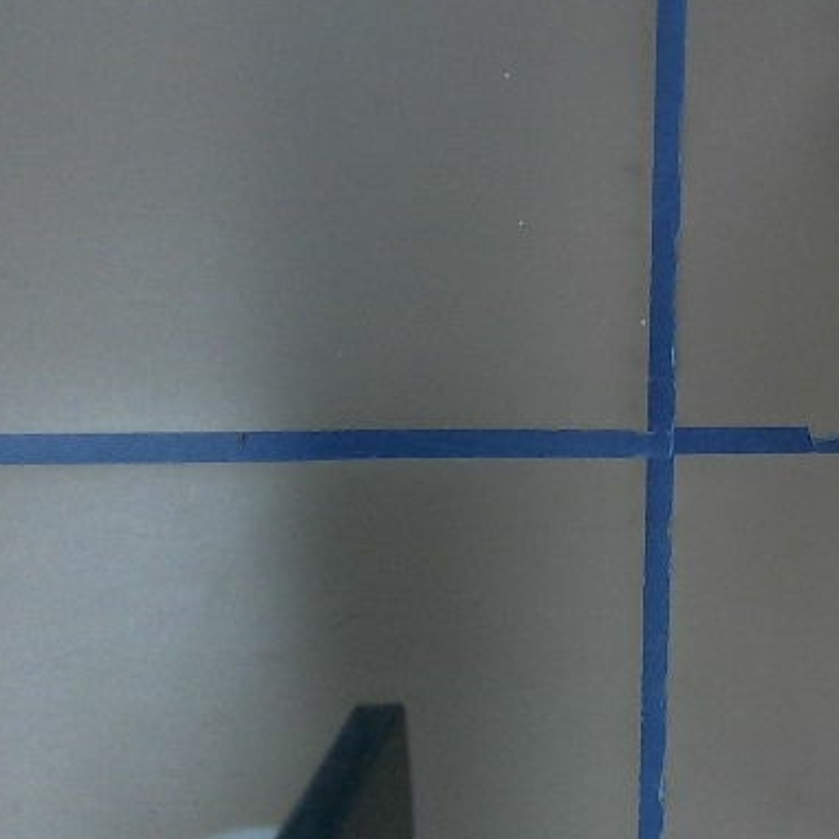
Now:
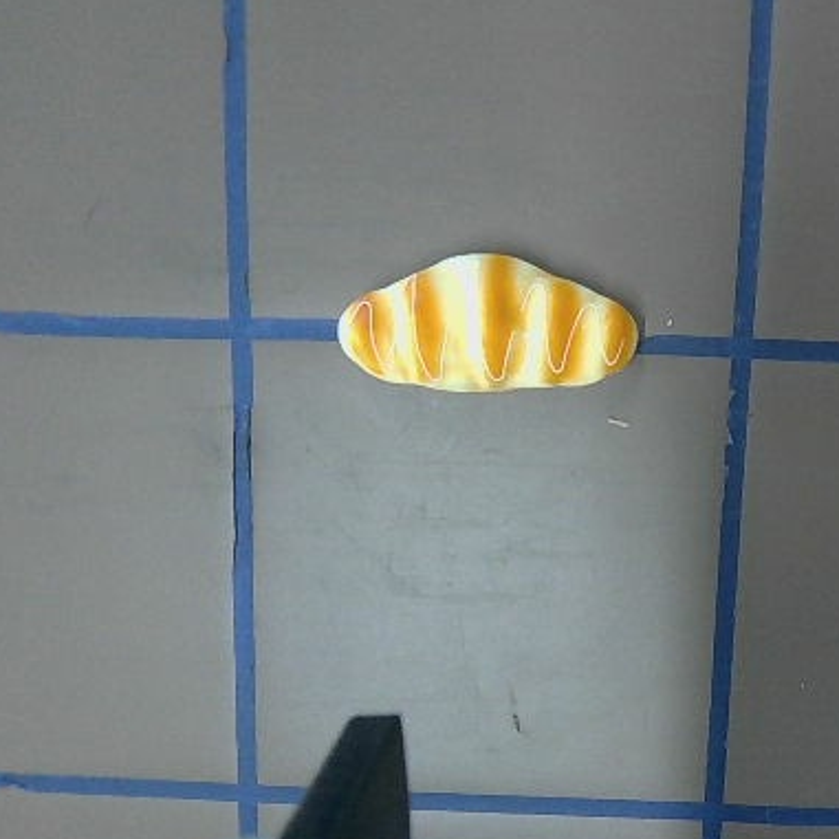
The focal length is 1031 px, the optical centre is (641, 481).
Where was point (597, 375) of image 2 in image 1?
out of view
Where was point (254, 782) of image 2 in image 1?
out of view
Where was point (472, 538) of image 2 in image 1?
out of view
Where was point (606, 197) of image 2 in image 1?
out of view
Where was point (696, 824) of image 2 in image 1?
out of view
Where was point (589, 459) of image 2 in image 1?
out of view
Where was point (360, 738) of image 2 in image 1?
on the gripper
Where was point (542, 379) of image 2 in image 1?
out of view
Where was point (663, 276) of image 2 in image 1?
out of view
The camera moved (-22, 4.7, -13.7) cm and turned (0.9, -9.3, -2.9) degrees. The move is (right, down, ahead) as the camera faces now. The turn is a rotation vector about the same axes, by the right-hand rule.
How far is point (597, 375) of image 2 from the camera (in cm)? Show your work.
In image 1: out of view, so can't triangulate
Depth ≈ 46.8 cm
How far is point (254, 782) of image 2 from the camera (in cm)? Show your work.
In image 1: out of view, so can't triangulate
Depth ≈ 52.8 cm
